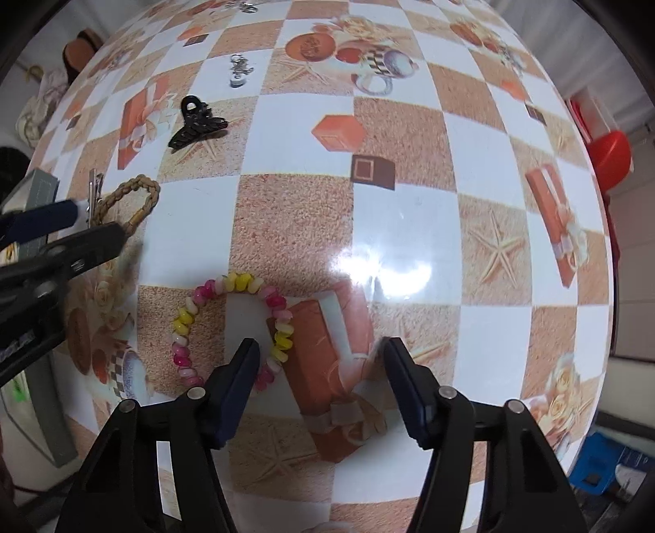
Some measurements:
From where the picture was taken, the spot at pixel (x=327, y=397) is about 12 centimeters away.
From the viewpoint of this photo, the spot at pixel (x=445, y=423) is 6 centimeters away.
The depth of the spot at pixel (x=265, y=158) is 13 centimeters.
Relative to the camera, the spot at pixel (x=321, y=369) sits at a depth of 12 centimeters.
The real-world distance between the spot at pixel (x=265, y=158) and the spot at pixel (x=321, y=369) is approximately 12 centimeters.
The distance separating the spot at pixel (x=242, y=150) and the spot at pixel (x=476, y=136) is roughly 16 centimeters.
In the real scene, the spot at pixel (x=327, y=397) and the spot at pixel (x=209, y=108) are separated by 19 centimeters, point to point.
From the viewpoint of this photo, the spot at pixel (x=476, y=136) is 13 centimeters away.
